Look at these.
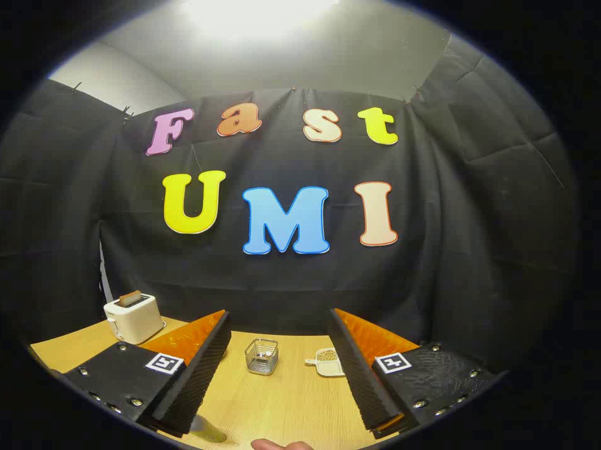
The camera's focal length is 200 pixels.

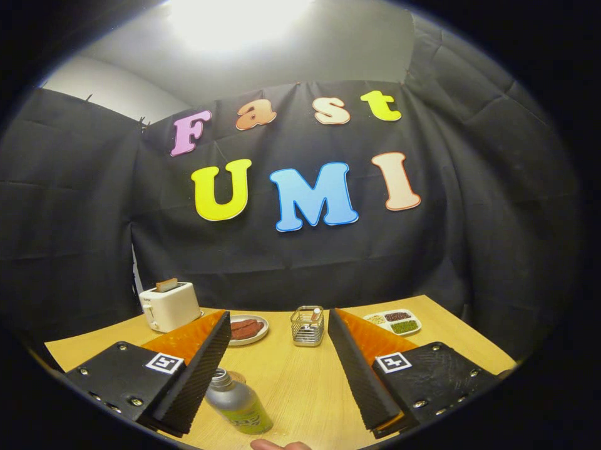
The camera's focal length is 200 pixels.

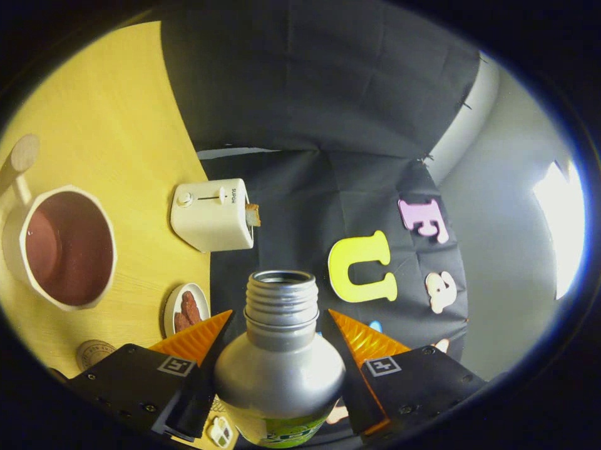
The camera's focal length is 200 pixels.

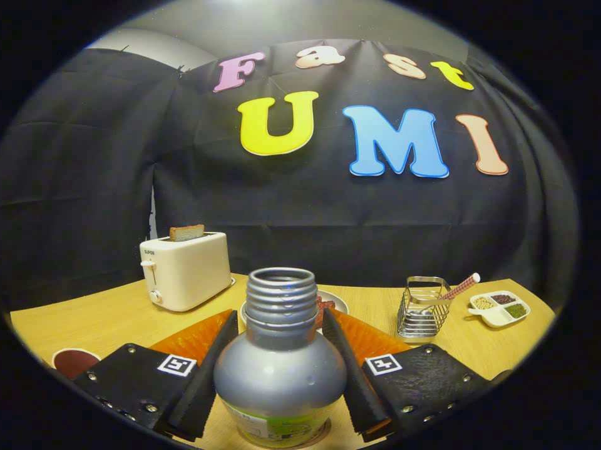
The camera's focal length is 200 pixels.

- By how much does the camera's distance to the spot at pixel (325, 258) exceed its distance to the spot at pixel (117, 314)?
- 34.5 centimetres behind.
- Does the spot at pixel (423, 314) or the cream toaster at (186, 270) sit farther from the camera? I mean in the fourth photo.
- I'd go with the cream toaster at (186, 270).
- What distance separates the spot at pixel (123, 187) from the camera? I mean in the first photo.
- Around 80.7 centimetres.
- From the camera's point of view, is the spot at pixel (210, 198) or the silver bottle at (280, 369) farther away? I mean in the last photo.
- The spot at pixel (210, 198), I'd say.
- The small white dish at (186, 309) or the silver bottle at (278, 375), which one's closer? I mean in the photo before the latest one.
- The silver bottle.
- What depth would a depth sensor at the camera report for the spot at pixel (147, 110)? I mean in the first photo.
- 108.7 centimetres from the camera.
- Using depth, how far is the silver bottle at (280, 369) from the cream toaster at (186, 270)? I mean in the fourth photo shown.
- Around 35.8 centimetres, point to point.
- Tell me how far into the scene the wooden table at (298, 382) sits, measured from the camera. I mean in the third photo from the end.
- Roughly 28.6 centimetres from the viewpoint.
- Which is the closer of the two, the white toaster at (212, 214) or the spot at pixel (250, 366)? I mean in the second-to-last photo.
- Should be the spot at pixel (250, 366).
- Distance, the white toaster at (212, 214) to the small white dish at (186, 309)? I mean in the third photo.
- I get 22.6 centimetres.
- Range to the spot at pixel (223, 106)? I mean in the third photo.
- Looks like 76.1 centimetres.
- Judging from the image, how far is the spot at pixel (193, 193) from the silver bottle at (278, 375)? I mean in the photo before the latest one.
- Roughly 43.3 centimetres in a straight line.
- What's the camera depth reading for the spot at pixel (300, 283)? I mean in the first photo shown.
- Approximately 75.5 centimetres.
